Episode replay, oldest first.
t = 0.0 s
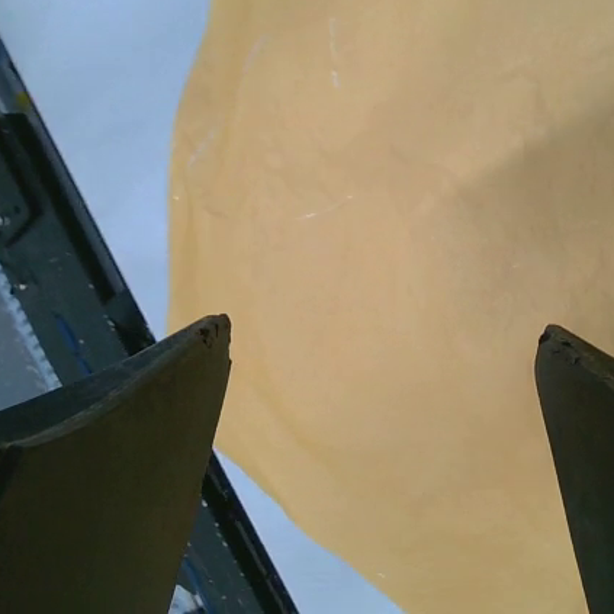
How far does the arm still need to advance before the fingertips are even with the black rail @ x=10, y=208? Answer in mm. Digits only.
203

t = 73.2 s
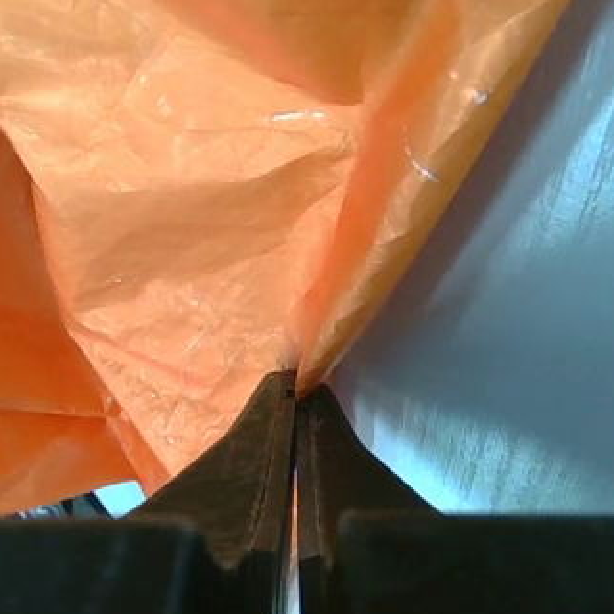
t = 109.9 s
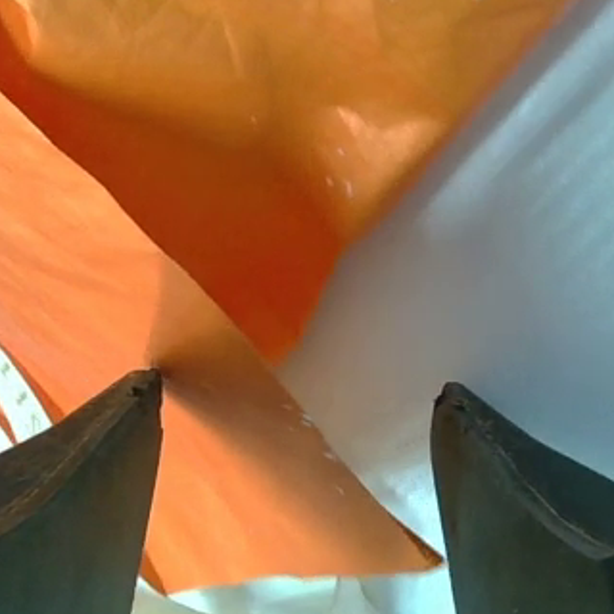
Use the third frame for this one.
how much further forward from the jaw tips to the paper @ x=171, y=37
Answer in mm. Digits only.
34

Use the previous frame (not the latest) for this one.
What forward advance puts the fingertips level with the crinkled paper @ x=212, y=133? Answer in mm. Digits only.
23

